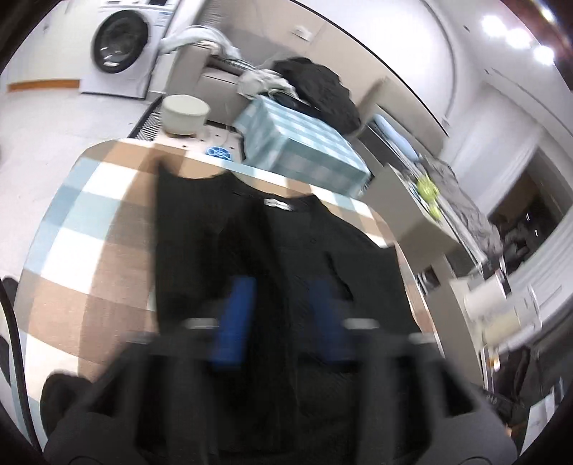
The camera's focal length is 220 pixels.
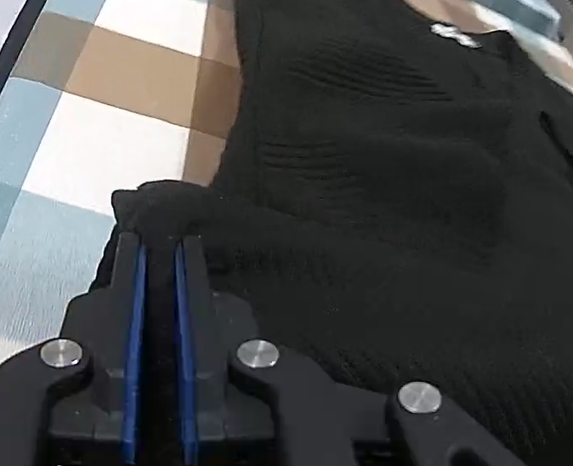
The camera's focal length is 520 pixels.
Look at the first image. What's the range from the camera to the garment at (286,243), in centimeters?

28.8 centimeters

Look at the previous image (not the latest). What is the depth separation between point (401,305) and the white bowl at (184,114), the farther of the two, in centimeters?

67.0 centimeters

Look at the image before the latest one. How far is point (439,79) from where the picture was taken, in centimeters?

224.5 centimeters

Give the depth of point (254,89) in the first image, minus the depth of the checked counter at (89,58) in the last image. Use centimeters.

94.1 centimeters

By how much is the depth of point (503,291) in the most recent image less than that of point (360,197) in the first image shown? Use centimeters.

89.1 centimeters

